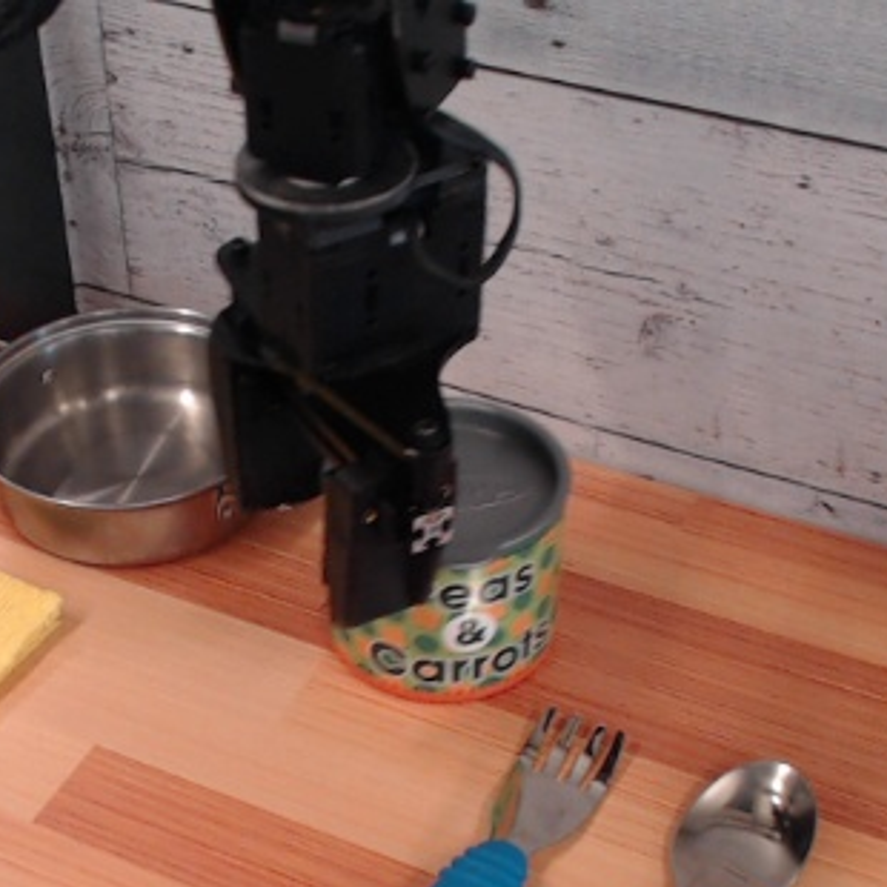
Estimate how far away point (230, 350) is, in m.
0.438
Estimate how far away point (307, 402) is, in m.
0.421
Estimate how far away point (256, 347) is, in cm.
43.9
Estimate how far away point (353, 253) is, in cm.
38.1
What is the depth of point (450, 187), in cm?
38.2
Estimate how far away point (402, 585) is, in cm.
42.6
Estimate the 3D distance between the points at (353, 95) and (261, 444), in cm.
11.9
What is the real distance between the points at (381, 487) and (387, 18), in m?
0.098
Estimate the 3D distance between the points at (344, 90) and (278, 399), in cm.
9.8
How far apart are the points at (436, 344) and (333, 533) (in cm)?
5.0
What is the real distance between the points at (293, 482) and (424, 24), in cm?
14.5
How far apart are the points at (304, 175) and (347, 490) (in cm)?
6.9
